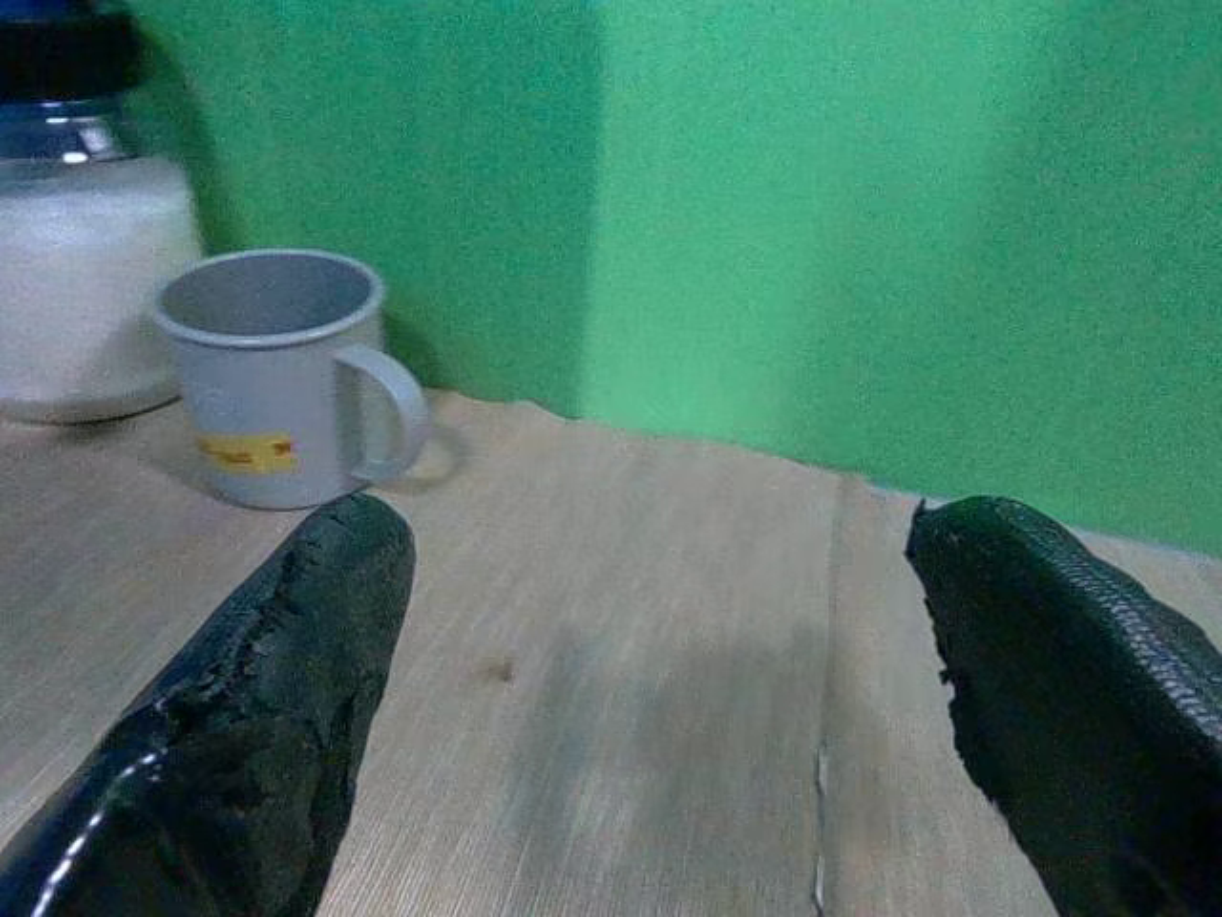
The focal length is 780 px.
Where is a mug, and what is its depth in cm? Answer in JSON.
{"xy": [287, 377], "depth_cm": 26.3}
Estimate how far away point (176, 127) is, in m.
0.342
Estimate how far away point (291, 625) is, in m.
0.069
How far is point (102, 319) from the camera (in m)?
0.313
